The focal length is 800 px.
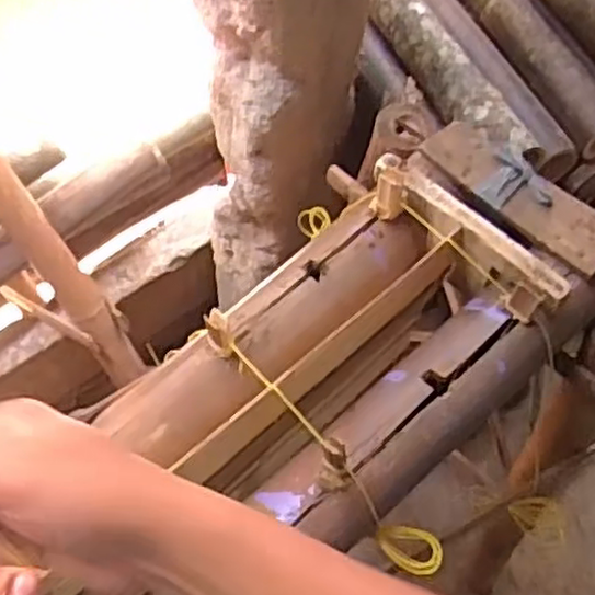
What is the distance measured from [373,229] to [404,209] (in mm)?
31

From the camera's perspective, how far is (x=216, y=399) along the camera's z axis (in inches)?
23.07

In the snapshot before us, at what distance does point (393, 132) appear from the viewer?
2.469 feet

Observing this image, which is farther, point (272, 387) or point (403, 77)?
point (403, 77)

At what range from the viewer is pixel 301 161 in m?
1.03

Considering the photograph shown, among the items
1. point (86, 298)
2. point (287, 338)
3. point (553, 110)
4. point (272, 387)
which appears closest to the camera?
point (272, 387)

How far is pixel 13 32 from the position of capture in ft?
4.61

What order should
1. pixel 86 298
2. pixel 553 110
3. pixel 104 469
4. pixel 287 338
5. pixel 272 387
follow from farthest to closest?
pixel 86 298 → pixel 553 110 → pixel 287 338 → pixel 272 387 → pixel 104 469

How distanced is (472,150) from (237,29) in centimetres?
30.8

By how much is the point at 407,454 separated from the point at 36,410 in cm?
28.6

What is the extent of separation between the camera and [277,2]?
777mm

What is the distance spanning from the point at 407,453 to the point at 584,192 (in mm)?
564

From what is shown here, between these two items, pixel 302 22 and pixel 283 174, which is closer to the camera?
pixel 302 22

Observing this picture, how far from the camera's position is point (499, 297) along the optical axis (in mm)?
615

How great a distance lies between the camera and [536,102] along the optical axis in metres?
0.96

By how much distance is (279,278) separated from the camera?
638mm

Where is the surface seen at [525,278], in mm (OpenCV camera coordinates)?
(171, -14, 598)

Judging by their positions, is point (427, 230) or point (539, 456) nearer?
point (427, 230)

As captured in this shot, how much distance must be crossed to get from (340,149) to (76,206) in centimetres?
43.5

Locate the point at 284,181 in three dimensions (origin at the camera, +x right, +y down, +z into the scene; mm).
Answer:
(-17, -150, 1031)

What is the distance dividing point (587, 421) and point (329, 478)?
33.7 centimetres

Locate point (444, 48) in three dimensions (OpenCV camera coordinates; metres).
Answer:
(0.175, -0.296, 0.947)

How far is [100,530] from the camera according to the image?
0.34 m
